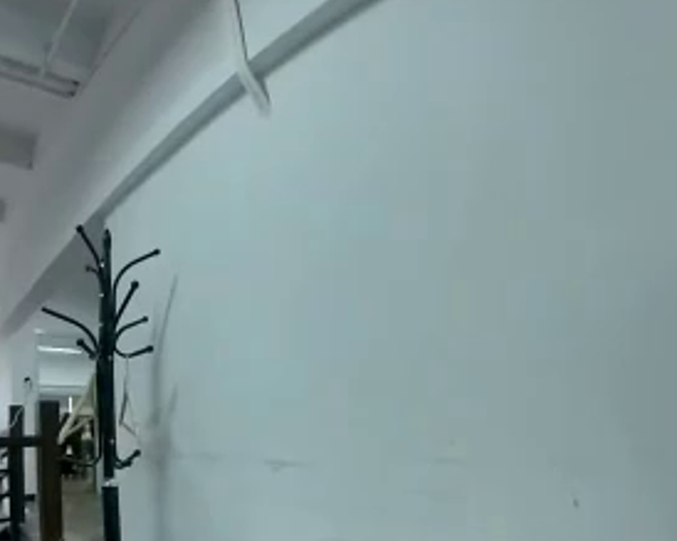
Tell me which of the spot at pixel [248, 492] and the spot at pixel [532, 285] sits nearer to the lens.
The spot at pixel [532, 285].
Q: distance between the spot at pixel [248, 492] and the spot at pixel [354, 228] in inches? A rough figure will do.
Roughly 26 in.
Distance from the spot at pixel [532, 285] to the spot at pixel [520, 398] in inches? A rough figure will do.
Roughly 7 in.
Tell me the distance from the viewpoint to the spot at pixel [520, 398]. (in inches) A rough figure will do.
Roughly 24 in.
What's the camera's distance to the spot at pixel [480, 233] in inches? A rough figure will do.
Roughly 28 in.
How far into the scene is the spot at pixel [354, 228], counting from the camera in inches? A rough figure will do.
Roughly 34 in.
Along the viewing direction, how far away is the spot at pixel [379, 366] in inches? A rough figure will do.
Roughly 29 in.
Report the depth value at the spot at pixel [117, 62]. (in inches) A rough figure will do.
Roughly 75 in.
